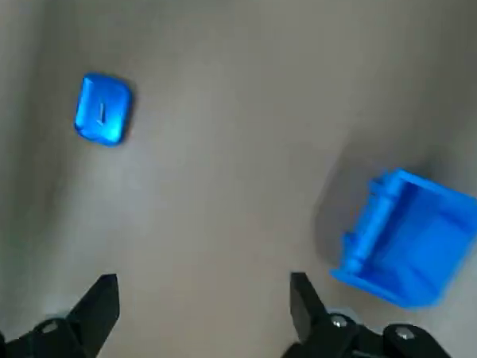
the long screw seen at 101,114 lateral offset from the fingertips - Left 7.5 in
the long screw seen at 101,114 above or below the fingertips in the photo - Above
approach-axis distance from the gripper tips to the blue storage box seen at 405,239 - 11.0 in
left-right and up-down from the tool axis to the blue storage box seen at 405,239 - Right 10.7 in; down 3.2 in
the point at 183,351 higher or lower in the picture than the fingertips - Lower
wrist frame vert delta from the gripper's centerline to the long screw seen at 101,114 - Up 4.0 in
